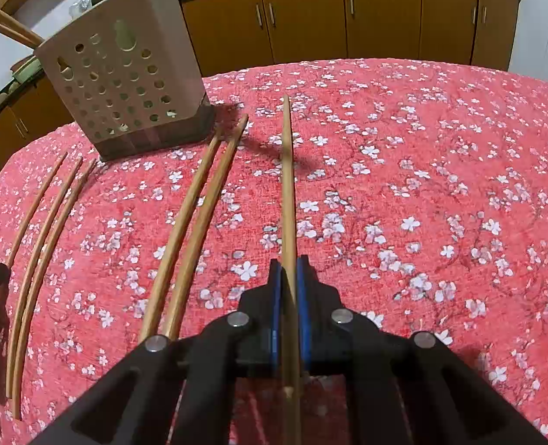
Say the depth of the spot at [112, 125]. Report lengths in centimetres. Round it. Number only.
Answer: 20
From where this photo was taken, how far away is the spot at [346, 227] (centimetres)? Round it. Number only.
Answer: 14
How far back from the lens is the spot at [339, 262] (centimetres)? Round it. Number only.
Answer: 13
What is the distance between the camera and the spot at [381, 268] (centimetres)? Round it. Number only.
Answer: 12
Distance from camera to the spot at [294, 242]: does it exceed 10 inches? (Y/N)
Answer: N
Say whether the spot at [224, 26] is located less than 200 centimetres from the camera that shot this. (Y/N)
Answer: Y
